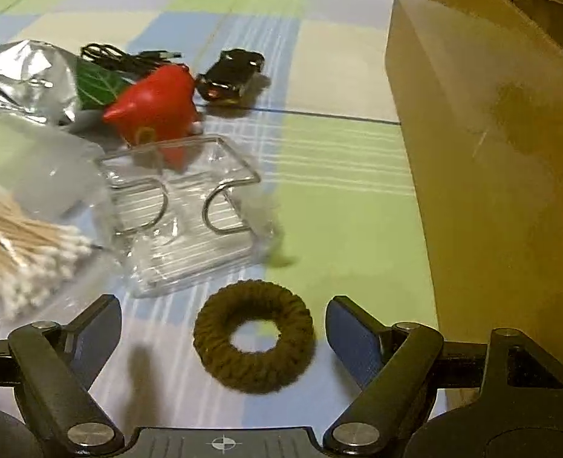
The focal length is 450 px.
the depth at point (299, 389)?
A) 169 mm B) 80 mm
A) 169 mm
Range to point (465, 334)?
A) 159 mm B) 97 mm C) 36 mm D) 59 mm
A) 159 mm
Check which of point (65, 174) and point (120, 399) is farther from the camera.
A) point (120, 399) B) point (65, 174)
B) point (65, 174)
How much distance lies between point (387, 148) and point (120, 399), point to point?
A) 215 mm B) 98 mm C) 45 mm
A) 215 mm
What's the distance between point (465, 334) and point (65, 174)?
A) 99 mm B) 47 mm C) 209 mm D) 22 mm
C) 209 mm
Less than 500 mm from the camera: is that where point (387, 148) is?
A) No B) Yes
B) Yes
